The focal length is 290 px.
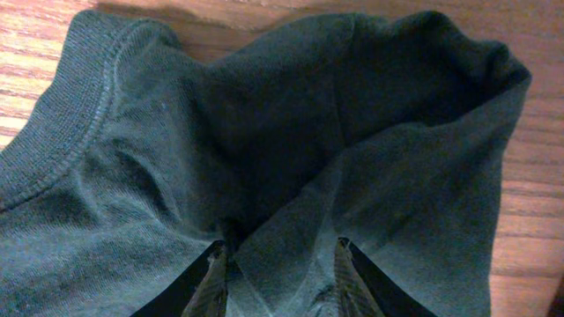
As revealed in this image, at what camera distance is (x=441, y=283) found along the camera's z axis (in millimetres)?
114

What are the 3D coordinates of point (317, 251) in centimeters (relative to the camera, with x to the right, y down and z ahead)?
(1.4, 3.5, 10.7)

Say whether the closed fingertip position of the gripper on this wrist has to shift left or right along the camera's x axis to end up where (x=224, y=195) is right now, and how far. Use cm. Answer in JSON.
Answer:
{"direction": "left", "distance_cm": 1.9}

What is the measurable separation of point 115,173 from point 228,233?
0.144ft

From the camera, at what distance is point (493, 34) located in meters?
0.100

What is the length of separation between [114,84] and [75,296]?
3.10 inches

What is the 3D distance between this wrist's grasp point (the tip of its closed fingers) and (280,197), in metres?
0.022

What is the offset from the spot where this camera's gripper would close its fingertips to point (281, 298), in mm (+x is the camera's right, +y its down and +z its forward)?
(1, 17, 11)

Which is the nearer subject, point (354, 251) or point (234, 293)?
point (354, 251)

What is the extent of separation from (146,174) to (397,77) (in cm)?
9.3

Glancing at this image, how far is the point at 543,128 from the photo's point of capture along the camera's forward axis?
0.108m

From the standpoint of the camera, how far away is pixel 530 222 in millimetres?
117

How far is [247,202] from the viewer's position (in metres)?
0.103

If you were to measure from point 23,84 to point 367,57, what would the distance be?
0.380 ft

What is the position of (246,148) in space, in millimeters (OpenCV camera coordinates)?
(-12, -3, 101)

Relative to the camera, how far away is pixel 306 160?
0.103 meters

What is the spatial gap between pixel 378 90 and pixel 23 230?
0.131 metres

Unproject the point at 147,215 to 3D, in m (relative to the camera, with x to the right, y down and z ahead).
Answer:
(-0.046, 0.020, 0.100)

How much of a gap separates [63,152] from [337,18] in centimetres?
10.1

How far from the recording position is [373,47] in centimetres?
9.5

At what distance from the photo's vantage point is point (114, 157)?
9.7cm

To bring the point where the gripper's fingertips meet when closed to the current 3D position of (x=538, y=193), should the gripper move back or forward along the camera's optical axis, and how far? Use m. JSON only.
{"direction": "forward", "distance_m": 0.019}

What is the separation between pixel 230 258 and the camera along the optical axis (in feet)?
0.338
